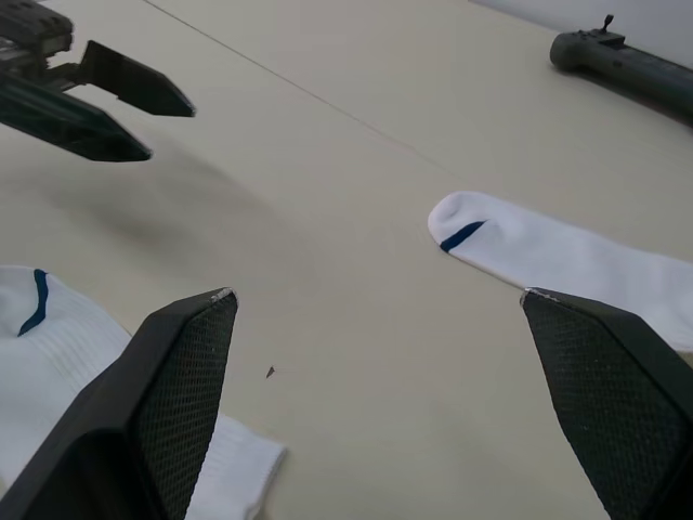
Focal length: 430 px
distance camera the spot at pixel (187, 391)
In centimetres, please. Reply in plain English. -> From the viewpoint of this photo, the spot at pixel (187, 391) is 7.2 centimeters away.
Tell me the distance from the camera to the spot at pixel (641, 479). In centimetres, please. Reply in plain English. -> The camera sees the spot at pixel (641, 479) at a depth of 6.3 centimeters.
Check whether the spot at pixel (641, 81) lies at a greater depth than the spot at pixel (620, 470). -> yes
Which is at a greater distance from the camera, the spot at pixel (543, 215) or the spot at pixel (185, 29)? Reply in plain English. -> Of the spot at pixel (543, 215) and the spot at pixel (185, 29), the more distant from the viewpoint is the spot at pixel (185, 29).
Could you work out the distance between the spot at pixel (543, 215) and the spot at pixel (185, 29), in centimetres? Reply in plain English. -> distance from the spot at pixel (543, 215) to the spot at pixel (185, 29) is roughly 50.5 centimeters
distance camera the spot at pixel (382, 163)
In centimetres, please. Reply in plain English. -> From where the picture was taken, the spot at pixel (382, 163) is about 38.4 centimeters away.
